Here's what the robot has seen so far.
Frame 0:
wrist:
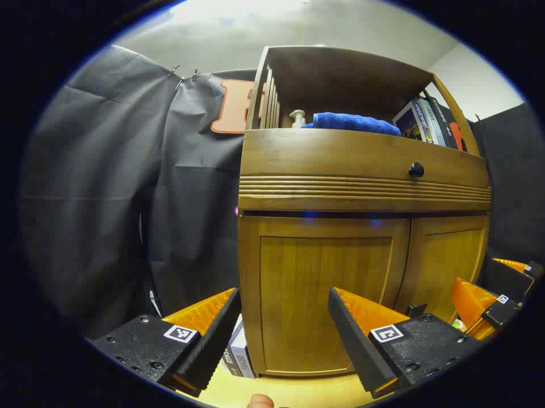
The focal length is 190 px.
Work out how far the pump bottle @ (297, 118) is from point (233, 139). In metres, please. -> 0.272 meters.
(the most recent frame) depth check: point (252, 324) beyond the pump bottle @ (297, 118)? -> No.
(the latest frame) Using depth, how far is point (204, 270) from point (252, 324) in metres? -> 0.384 meters.
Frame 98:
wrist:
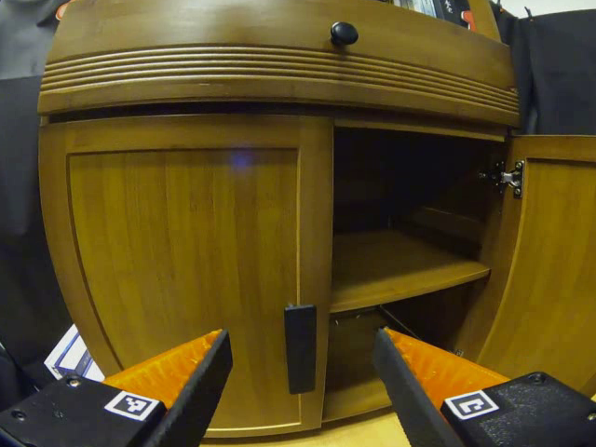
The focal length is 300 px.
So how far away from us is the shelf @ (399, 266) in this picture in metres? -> 0.387 meters.
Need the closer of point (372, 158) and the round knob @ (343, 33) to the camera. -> The round knob @ (343, 33).
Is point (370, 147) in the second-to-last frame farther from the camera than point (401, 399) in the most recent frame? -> Yes.
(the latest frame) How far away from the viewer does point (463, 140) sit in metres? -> 0.380 meters.
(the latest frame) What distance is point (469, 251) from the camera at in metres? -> 0.393 meters.
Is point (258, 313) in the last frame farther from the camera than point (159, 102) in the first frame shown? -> No.
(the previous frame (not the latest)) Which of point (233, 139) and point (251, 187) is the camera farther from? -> Point (233, 139).
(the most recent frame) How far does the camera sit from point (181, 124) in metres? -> 0.212 meters.
